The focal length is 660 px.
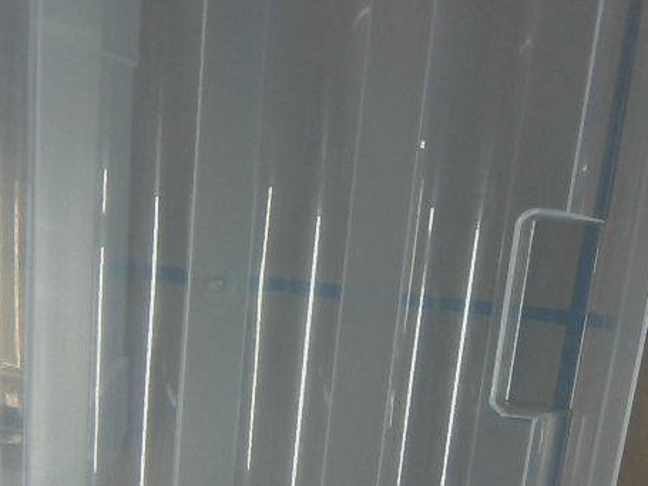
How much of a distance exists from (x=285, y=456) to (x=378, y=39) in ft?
0.954

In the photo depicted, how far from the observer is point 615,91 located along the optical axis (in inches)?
16.81

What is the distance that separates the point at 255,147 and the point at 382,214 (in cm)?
9.4

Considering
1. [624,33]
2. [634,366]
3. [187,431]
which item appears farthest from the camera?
[187,431]

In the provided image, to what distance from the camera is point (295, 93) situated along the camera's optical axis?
0.434 meters

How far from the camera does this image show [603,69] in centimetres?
42.5

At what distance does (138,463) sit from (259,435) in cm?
8.8

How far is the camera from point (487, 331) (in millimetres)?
451

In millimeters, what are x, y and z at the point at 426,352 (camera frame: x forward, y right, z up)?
(454, 71, -76)

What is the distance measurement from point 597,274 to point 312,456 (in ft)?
0.777

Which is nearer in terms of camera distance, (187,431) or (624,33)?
(624,33)

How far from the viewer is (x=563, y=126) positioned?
0.431 metres

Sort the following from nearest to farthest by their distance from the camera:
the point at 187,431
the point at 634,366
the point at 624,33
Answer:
the point at 634,366 < the point at 624,33 < the point at 187,431

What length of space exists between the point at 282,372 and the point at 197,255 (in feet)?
0.324

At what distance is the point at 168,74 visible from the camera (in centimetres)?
43.5

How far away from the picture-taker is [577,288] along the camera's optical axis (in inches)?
17.52

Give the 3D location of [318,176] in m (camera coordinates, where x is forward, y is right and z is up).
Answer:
(0.440, -0.004, 0.044)

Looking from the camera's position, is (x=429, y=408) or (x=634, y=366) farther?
(x=429, y=408)

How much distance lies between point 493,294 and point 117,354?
260mm

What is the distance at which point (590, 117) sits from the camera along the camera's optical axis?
430 millimetres

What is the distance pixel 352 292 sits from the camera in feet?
1.477

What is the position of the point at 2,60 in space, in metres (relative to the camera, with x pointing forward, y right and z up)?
(0.438, -0.202, 0.114)
